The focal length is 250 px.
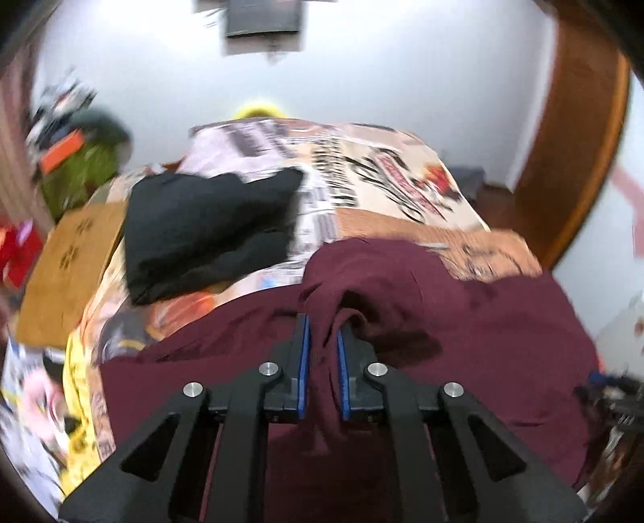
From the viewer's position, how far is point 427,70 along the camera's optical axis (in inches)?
43.05

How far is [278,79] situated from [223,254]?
1273mm

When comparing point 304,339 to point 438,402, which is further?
point 304,339

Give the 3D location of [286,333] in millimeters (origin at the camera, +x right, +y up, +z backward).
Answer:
(-36, -74, -235)

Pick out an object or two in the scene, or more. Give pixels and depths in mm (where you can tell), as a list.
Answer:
- shirt (503, 342): 184 mm
- folded black garment (201, 229): 261 mm
- cardboard box (68, 274)

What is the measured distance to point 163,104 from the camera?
1.021m

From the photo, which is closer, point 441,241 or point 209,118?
point 441,241

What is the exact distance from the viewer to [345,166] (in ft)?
1.881

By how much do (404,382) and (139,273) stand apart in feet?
1.018

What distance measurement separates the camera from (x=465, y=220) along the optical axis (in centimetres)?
53.8

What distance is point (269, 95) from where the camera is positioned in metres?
1.151

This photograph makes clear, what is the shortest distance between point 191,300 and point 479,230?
62.1cm

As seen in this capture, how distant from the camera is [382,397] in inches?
2.64

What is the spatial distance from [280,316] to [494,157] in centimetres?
218.5

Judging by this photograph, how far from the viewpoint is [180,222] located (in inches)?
9.95

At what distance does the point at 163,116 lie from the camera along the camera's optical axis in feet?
3.521

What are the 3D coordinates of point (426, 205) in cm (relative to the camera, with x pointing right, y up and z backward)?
(24.6, 12.6, -54.0)

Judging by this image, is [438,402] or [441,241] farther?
[441,241]
